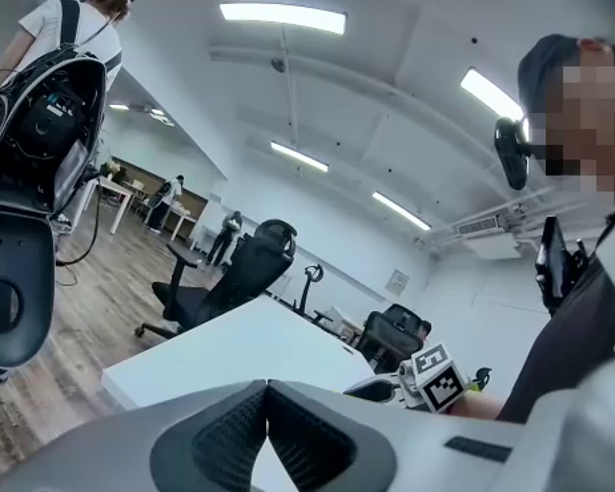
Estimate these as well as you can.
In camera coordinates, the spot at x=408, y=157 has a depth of 327 cm.
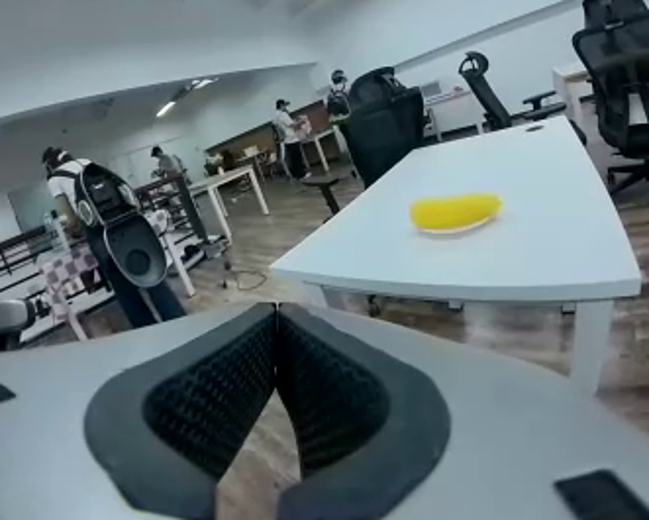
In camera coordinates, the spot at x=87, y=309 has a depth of 244 cm.
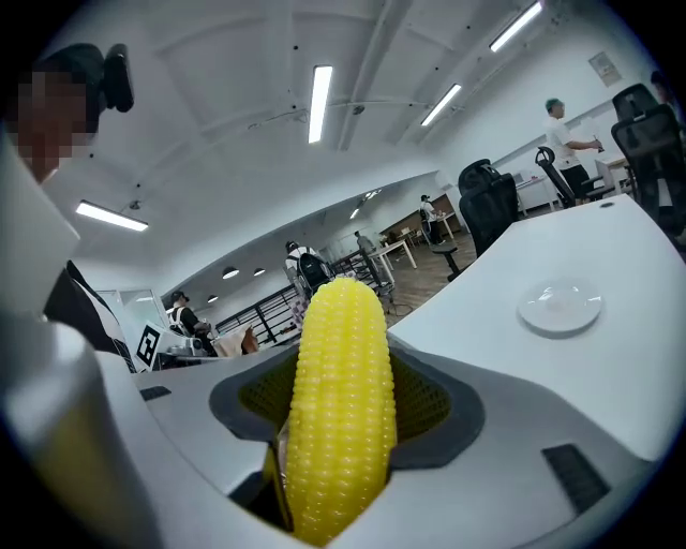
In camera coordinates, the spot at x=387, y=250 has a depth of 351 cm.
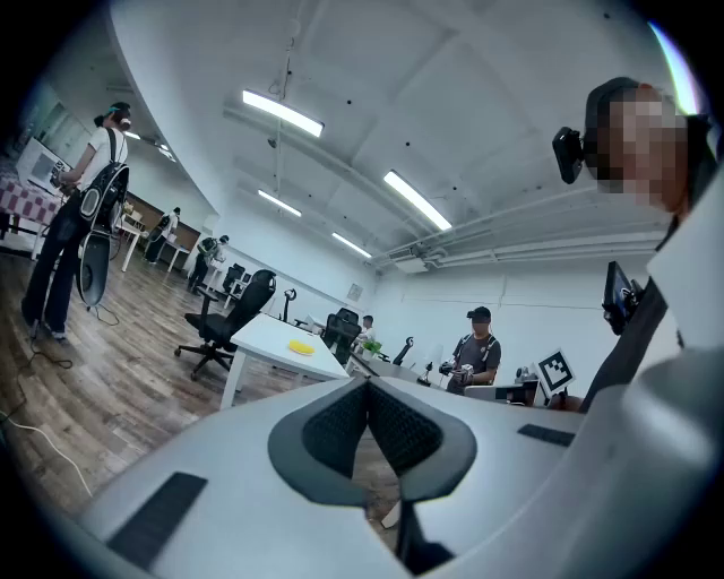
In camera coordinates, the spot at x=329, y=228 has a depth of 499 cm.
